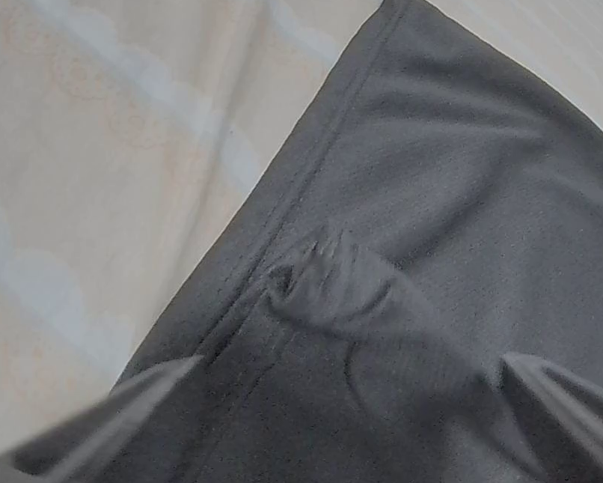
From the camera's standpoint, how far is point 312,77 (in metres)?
0.161

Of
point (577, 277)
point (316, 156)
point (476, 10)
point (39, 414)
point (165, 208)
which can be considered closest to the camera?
point (39, 414)

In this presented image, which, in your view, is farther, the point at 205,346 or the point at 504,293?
the point at 504,293

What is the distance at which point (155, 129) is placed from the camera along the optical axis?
12.8 centimetres

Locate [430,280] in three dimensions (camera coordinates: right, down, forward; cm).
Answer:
(4.7, 1.5, 14.0)

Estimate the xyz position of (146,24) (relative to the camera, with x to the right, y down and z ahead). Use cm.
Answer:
(-6.5, -8.4, 13.8)

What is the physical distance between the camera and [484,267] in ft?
0.495

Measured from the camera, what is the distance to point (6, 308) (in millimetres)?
97

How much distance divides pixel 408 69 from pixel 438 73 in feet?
0.062

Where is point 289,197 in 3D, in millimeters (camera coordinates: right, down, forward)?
(-4, -15, 136)

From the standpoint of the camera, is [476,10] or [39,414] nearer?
[39,414]

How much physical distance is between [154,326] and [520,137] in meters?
0.199

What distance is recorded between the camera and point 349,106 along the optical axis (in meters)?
0.158

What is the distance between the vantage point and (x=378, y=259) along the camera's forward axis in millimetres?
133

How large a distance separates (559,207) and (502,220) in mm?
53

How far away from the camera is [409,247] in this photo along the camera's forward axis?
14.1 centimetres

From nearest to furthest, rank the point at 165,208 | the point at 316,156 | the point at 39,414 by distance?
the point at 39,414 < the point at 165,208 < the point at 316,156

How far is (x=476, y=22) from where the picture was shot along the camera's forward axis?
231mm

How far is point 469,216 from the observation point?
0.158m

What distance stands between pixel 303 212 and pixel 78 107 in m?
0.086

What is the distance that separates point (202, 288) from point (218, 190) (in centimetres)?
3.3

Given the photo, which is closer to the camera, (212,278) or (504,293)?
(212,278)

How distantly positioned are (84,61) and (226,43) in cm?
5.7
